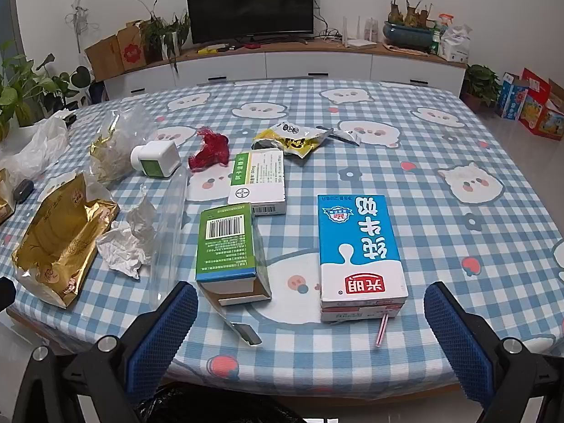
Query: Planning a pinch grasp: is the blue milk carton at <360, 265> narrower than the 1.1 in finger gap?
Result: no
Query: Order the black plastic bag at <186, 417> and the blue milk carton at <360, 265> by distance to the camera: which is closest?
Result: the blue milk carton
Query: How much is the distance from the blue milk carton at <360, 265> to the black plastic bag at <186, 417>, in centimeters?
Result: 43.3 cm
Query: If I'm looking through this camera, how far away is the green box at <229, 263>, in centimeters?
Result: 20.0 cm
